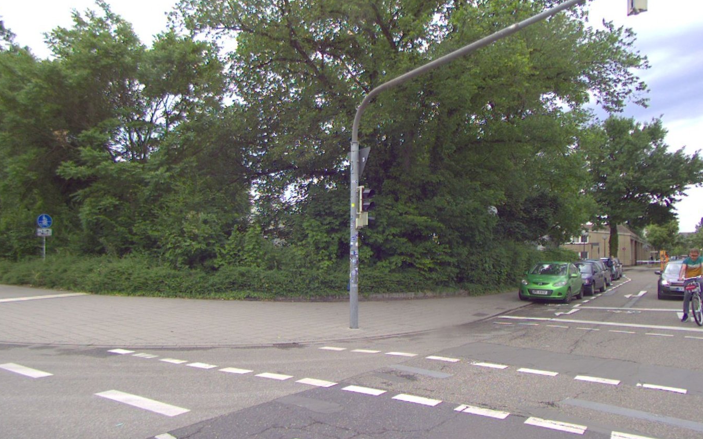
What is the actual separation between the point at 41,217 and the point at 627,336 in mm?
22627

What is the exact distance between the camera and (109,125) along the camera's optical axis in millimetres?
23832

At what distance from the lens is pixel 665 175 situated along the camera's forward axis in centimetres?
6598

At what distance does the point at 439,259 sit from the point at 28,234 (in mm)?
19613

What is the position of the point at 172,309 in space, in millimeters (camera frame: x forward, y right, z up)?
(12511, -4534, -2176)

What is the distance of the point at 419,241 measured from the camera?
1956 centimetres

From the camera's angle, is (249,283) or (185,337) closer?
(185,337)

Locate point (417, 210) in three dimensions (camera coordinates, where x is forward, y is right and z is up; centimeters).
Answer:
(2124, 267, 34)

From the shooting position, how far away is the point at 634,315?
13.8 meters

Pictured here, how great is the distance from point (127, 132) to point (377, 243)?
577 inches

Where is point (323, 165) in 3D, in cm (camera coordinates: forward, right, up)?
(2294, -127, 230)

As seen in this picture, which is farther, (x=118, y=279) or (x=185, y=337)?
(x=118, y=279)

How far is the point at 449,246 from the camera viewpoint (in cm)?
2037

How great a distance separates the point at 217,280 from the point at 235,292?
2.48ft

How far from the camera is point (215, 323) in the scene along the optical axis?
1093 centimetres

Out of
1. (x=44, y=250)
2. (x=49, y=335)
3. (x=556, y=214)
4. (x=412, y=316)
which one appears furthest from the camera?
(x=556, y=214)

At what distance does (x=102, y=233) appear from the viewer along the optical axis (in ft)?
61.4

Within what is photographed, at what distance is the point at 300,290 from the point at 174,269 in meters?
4.29

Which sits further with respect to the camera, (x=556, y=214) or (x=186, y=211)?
(x=556, y=214)

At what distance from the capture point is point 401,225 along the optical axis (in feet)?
62.3

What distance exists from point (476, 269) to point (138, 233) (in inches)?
540

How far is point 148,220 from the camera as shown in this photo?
62.5 feet

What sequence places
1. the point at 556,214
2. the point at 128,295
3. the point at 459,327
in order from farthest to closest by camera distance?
the point at 556,214 → the point at 128,295 → the point at 459,327
